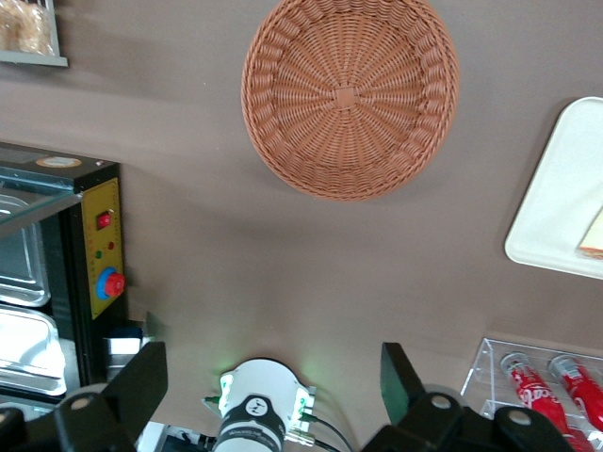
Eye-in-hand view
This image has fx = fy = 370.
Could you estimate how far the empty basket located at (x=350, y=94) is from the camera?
Around 53.6 centimetres.
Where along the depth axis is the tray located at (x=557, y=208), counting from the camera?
Its depth is about 57.5 centimetres.
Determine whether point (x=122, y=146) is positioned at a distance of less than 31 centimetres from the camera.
Nope.
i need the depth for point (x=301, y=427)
I'd say 81.4 centimetres.
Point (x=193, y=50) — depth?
Depth: 54.5 centimetres.
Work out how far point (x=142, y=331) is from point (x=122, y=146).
roughly 35.3 centimetres
